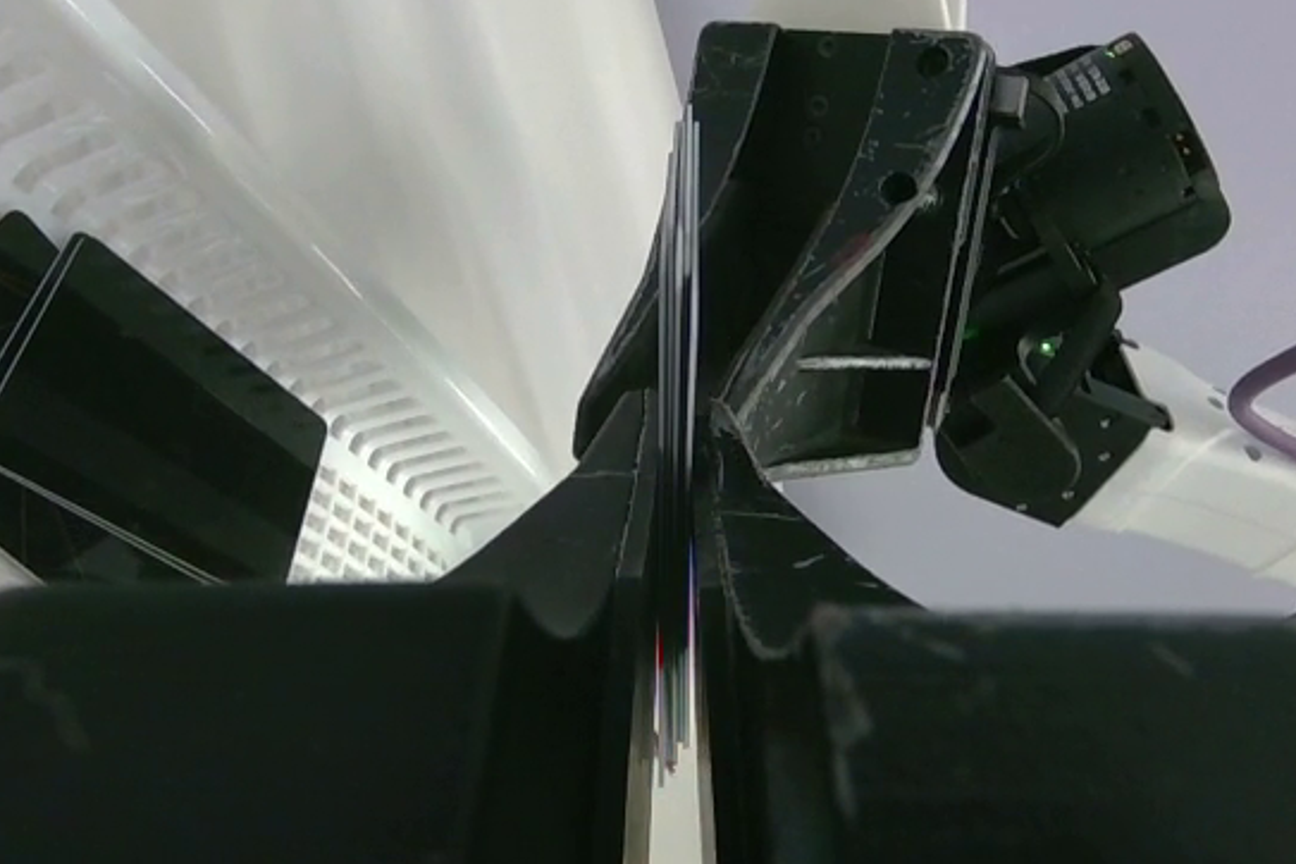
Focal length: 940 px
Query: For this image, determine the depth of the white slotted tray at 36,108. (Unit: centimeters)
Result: 18.7 cm
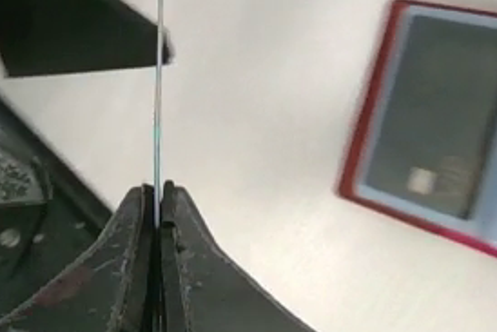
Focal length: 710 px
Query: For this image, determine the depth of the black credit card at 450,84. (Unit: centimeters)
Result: 32.4 cm
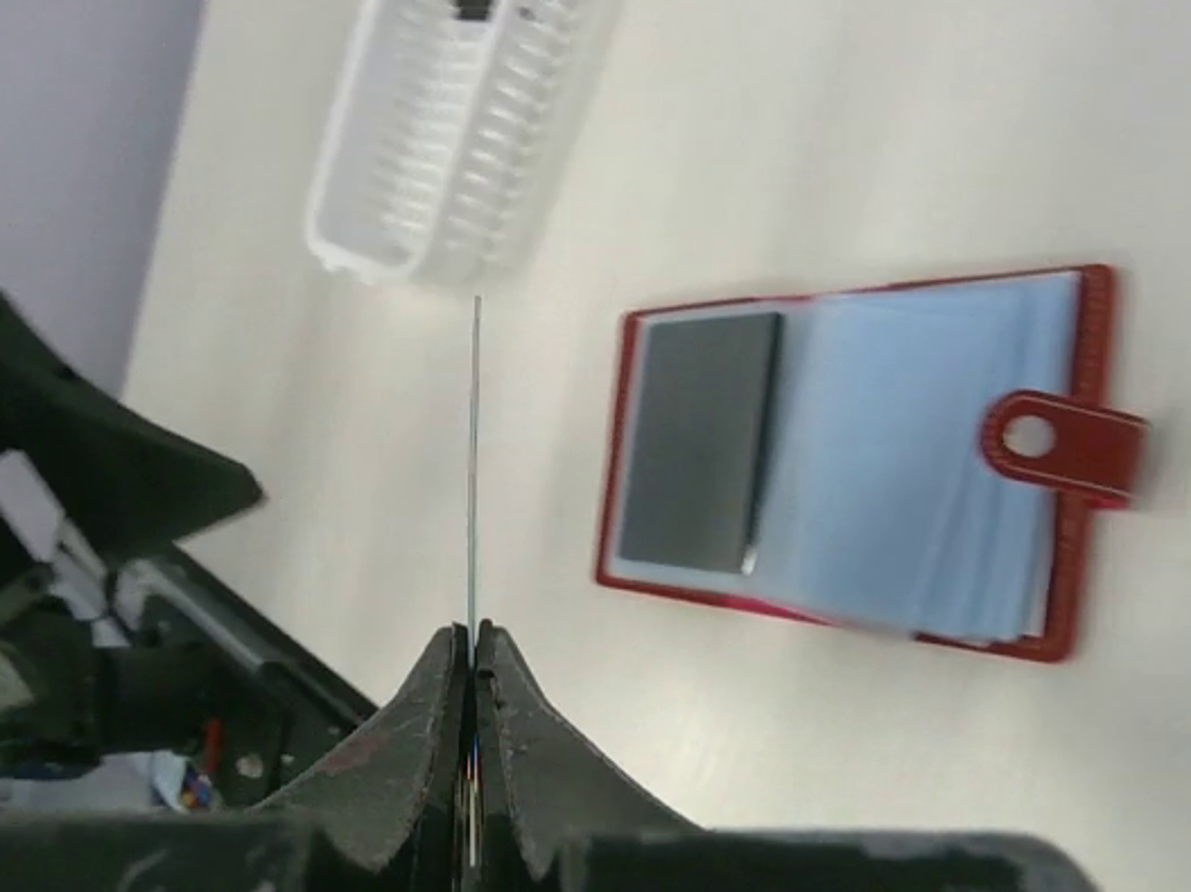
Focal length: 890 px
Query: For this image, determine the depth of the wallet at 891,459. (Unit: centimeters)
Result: 25.2 cm
